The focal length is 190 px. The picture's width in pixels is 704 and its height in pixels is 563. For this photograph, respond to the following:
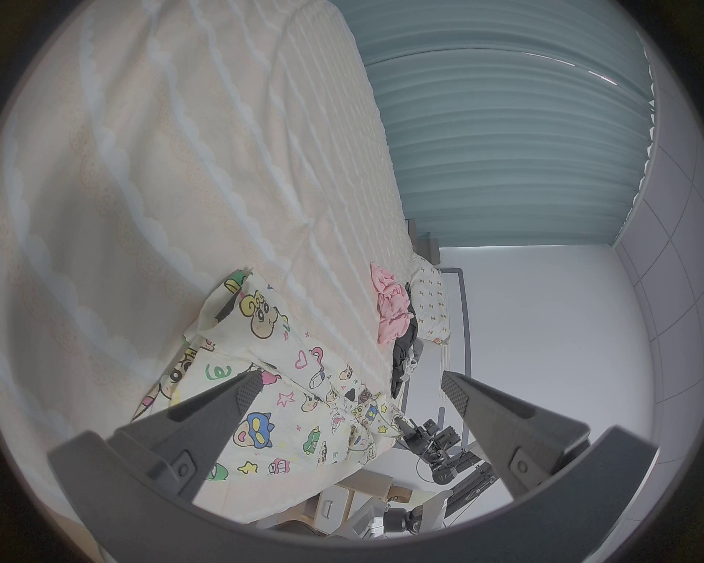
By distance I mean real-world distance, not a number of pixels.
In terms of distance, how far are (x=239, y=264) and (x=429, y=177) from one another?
5.075ft

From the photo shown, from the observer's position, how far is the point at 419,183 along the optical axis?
1359 millimetres

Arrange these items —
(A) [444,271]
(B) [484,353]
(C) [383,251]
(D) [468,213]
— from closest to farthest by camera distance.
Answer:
(C) [383,251] → (B) [484,353] → (D) [468,213] → (A) [444,271]

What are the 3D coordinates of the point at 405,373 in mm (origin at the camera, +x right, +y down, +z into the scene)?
(250, 425, 813)

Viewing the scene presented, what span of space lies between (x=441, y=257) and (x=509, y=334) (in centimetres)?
97.2

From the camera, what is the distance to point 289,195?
0.761 feet

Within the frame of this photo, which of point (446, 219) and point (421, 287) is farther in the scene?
point (446, 219)

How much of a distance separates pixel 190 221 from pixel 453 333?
1574 mm

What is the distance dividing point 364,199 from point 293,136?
12.44 inches

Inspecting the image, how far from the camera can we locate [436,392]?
1.117 metres

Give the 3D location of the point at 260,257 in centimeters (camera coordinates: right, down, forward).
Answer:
(-9.9, -2.6, 19.2)

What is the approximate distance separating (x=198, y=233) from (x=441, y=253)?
6.665ft

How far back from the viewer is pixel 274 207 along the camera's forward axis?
21.0 cm

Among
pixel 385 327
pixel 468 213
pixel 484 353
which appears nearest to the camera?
pixel 385 327

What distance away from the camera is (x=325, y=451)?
0.273m

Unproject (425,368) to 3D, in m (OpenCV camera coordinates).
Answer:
(0.530, 0.620, 1.241)

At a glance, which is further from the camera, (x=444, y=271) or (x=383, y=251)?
(x=444, y=271)

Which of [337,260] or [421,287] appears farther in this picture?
[421,287]

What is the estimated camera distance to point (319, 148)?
30.2 cm

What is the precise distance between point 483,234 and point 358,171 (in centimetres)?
170.8

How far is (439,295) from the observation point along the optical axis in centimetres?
144.5

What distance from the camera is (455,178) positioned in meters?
1.238

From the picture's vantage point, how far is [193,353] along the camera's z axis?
0.115 metres
